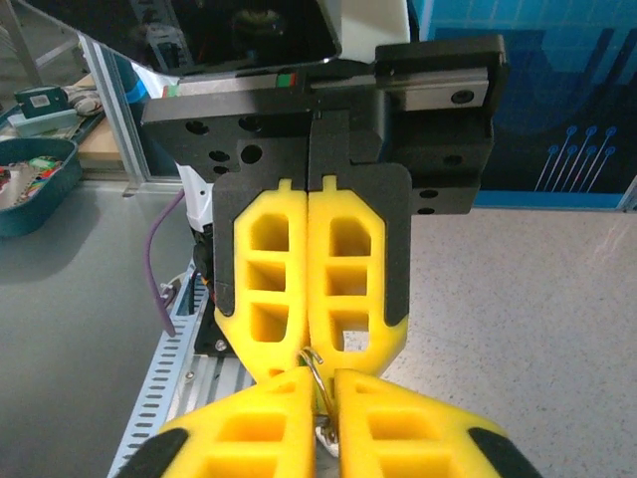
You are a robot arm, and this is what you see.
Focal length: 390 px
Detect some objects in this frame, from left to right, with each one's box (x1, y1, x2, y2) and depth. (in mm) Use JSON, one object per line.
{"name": "teal plastic bin", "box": [0, 138, 82, 237], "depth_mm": 630}
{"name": "green box", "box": [14, 86, 71, 119], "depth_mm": 799}

